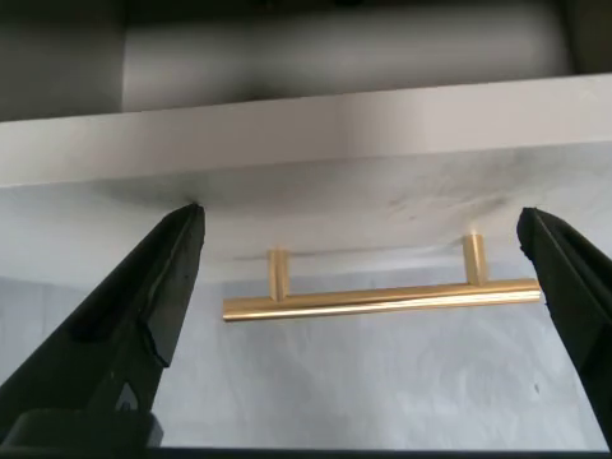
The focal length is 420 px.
Query: How far is the point at [267, 406] from me, looking through this camera?
(A) 59.5 centimetres (B) 36.8 centimetres (C) 14.1 centimetres (D) 22.8 centimetres
Result: A
Query: What depth does the camera see the point at [256, 413] at?
(A) 116.2 centimetres (B) 59.5 centimetres
Result: B
Query: Range to the point at [372, 417]?
(A) 57.2 centimetres (B) 30.7 centimetres
Result: A
Query: If you stretched a string from the point at [372, 417] straight to the point at [256, 413], how long would it be?
(A) 87.5 centimetres (B) 28.7 centimetres (C) 16.4 centimetres (D) 50.1 centimetres
Result: C
Query: Between the point at [267, 406] and the point at [325, 360], what's the distance?
(A) 47.0 centimetres (B) 5.0 centimetres (C) 22.2 centimetres (D) 10.5 centimetres
Result: D
